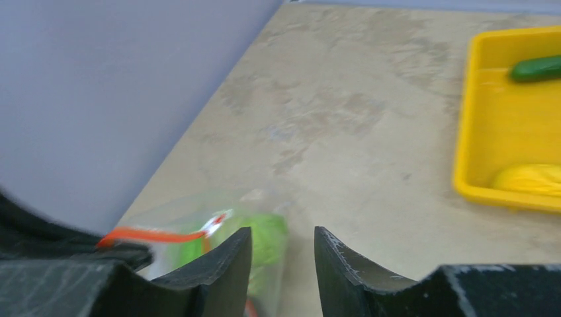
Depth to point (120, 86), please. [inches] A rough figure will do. I'd say 22 inches.
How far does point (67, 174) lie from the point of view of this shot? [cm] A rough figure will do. About 53 centimetres from the camera.
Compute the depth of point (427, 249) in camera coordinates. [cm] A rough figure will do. The camera is 36 centimetres from point (427, 249).
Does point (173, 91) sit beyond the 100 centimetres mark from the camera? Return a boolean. False
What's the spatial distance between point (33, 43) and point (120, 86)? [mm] About 138 millimetres, straight-line.
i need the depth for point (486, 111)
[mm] Roughly 403 millimetres from the viewpoint.
